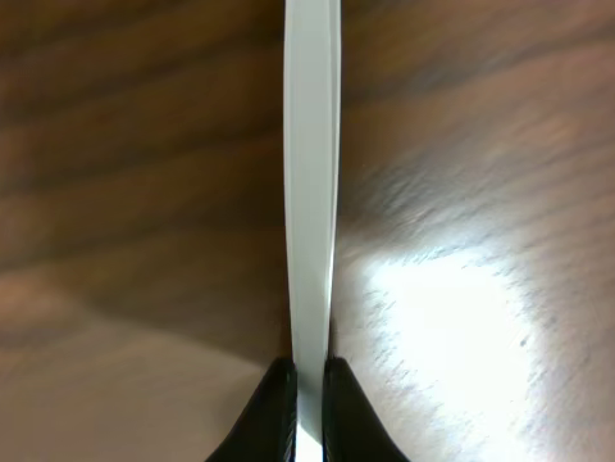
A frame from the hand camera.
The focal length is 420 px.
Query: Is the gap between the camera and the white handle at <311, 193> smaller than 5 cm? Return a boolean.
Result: false
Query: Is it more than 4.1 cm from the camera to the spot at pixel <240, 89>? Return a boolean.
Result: true
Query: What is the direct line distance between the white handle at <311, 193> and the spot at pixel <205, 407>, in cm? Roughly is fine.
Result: roughly 6 cm
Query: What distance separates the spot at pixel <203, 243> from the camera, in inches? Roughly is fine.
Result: It's roughly 3 in from the lens.
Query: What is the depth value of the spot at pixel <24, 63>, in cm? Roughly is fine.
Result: The depth is 7 cm.
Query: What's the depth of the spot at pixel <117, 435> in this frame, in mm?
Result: The camera is 111 mm from the spot at pixel <117, 435>.
